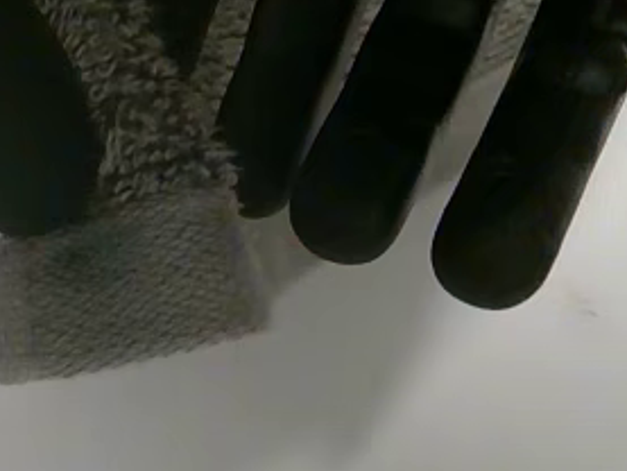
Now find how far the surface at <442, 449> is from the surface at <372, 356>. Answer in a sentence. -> From the surface at <372, 356> to the surface at <442, 449> it is 26 millimetres.
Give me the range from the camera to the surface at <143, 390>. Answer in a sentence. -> The surface at <143, 390> has a depth from the camera of 187 millimetres.
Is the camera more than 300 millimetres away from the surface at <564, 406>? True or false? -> False.
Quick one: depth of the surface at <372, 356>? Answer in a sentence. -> The surface at <372, 356> has a depth from the camera of 200 millimetres.
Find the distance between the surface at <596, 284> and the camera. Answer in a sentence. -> The image puts the surface at <596, 284> at a depth of 218 millimetres.
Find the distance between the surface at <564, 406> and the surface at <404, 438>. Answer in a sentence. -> Measured in 3D, the distance from the surface at <564, 406> to the surface at <404, 438> is 39 millimetres.
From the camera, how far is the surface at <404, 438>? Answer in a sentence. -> The z-distance from the camera to the surface at <404, 438> is 197 millimetres.
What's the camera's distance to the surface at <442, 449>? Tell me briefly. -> The depth of the surface at <442, 449> is 199 millimetres.
